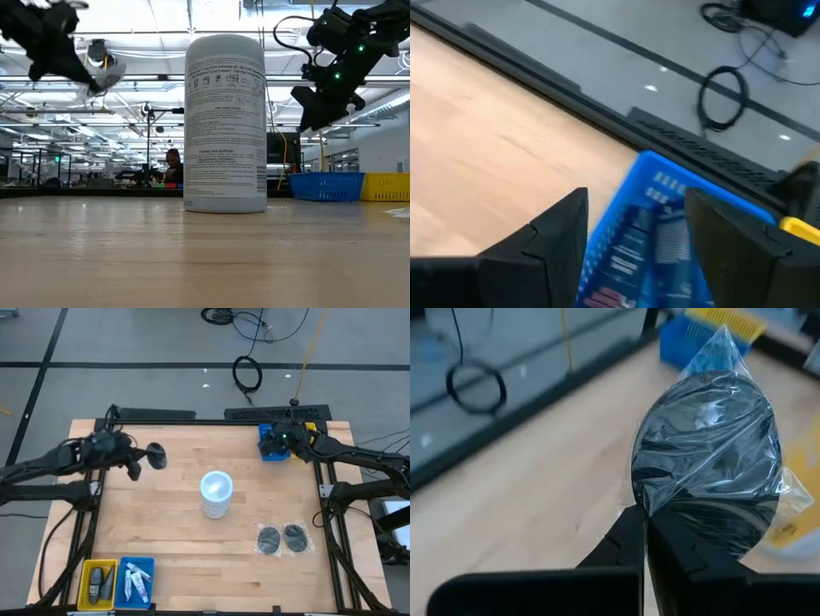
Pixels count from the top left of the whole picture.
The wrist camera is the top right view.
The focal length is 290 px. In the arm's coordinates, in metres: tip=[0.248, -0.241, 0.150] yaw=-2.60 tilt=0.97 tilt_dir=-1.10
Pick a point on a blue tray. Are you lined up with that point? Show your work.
Blue tray: pixel (651, 228)
Spot straight below the gripper: (604, 272)
Gap right in the picture ≈ 0.039 m
Gap up in the picture ≈ 0.035 m
Picture right, in the arm's axes = (cos(yaw), sin(yaw)) = (cos(-2.60), sin(-2.60)) = (-0.857, -0.516)
Picture up, in the arm's axes = (-sin(yaw), cos(yaw)) = (0.516, -0.857)
Move = gap right * picture right + gap up * picture up = 0.039 * (-0.857, -0.516) + 0.035 * (0.516, -0.857) = (-0.015, -0.050) m
New position = tip + move = (0.248, -0.241) + (-0.015, -0.050) = (0.233, -0.291) m
Length of the move = sqrt((-0.015)^2 + (-0.050)^2) = 0.052 m
Lined up (within 0.02 m)? 0.052 >= 0.02, so no
